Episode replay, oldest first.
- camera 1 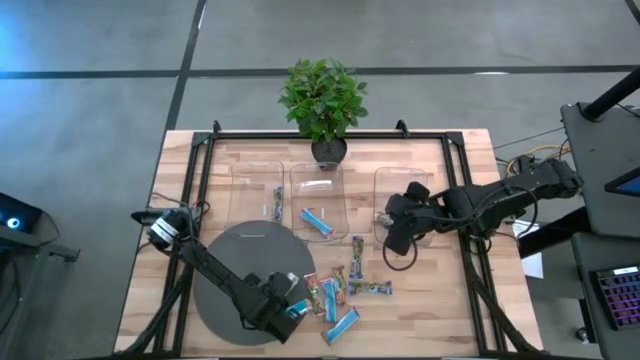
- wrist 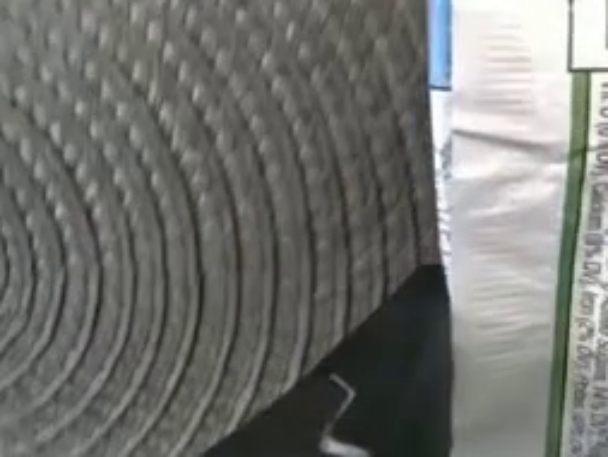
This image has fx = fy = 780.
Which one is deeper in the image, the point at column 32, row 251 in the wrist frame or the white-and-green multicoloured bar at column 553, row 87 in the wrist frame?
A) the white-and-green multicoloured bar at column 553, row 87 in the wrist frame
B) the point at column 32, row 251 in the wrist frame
B)
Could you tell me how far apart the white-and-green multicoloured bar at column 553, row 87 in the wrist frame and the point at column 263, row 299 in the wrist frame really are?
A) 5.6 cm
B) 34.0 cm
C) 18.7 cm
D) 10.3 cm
A)
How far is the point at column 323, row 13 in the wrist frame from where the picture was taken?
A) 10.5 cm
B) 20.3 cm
A)
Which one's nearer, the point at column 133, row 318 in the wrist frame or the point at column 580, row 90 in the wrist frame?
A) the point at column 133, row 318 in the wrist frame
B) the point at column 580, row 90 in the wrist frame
B)
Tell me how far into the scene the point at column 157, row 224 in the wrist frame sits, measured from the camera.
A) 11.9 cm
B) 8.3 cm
A)
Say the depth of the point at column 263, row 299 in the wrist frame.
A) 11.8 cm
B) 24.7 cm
A)
